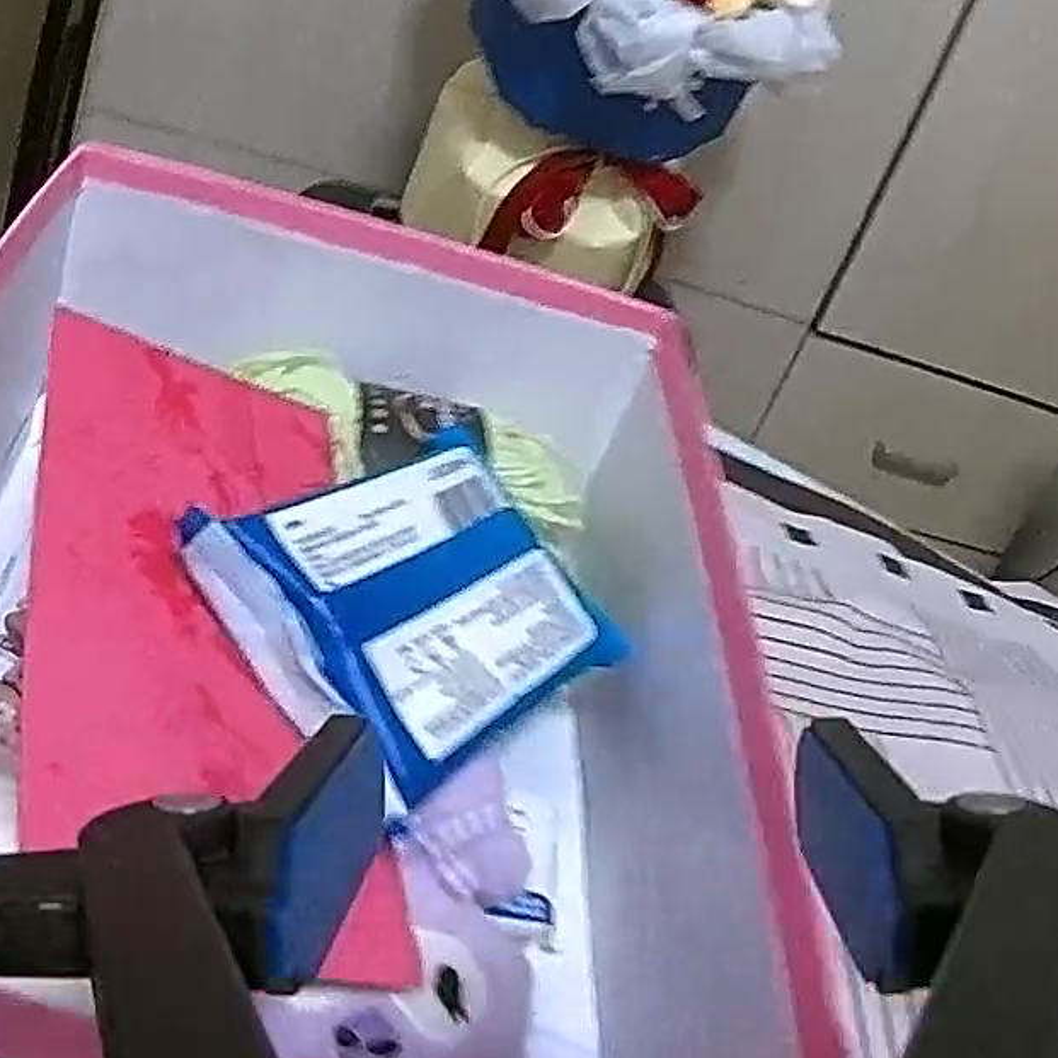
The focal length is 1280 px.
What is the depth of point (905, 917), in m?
0.106
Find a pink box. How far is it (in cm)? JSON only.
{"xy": [713, 939], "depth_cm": 26.2}
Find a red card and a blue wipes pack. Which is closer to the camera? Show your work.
Red card: pixel (143, 701), depth ≈ 25.4 cm
Blue wipes pack: pixel (399, 600), depth ≈ 30.3 cm
Comparison: 25.4 < 30.3
Answer: red card
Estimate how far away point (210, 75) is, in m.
1.021
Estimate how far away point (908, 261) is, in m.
1.170
